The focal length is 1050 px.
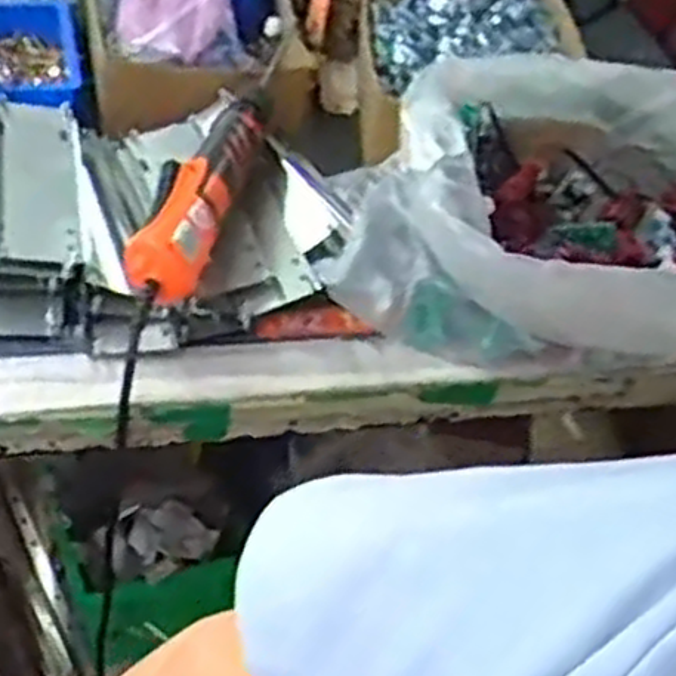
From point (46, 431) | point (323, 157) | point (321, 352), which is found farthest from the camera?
point (323, 157)

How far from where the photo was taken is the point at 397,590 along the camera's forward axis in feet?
0.88

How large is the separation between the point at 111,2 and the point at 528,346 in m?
0.47

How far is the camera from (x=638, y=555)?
0.713 feet

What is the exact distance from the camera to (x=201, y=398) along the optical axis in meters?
0.68

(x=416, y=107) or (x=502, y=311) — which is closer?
(x=502, y=311)

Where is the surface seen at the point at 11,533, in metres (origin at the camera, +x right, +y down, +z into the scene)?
(-0.329, 0.196, 1.027)

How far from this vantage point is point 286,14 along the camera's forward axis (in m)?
0.98

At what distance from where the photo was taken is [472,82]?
32.41 inches

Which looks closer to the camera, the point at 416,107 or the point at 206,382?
the point at 206,382

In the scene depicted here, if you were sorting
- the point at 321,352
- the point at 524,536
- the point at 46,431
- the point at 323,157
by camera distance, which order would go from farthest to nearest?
1. the point at 323,157
2. the point at 321,352
3. the point at 46,431
4. the point at 524,536

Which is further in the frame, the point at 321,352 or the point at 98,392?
the point at 321,352

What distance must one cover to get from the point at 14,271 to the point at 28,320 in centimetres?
3.5

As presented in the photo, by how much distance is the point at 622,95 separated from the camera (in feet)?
2.79

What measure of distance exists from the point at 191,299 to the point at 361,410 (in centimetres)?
13.9

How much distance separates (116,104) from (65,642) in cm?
49.2

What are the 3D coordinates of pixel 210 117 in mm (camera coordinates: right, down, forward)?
(-99, -169, 820)

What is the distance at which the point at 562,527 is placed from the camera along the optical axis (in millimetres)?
239

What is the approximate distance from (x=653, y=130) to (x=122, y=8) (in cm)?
44.6

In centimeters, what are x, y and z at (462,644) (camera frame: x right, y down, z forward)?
(3.0, 7.3, 25.1)

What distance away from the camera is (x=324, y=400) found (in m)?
0.71

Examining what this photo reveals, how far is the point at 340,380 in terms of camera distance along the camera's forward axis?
2.339 feet

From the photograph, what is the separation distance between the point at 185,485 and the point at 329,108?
1.233ft
